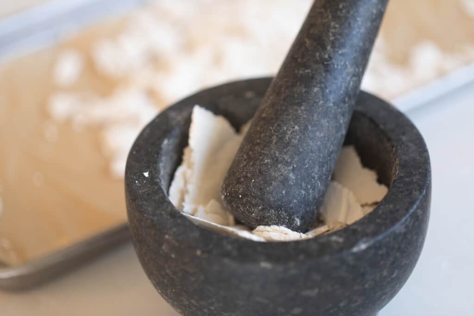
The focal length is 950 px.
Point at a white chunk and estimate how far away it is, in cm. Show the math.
Pixel: (209, 156)
Opposite edges: (192, 213), (215, 115)
Size in pixels = √((215 − 192)² + (213 − 115)²) = 101 px
True size ≈ 4.2 cm
Depth = focal length × true size / size in pixels = 950 × 4.2 / 101 = 39.5 cm
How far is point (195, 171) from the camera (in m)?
0.389
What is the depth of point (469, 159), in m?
0.456
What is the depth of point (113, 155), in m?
0.518
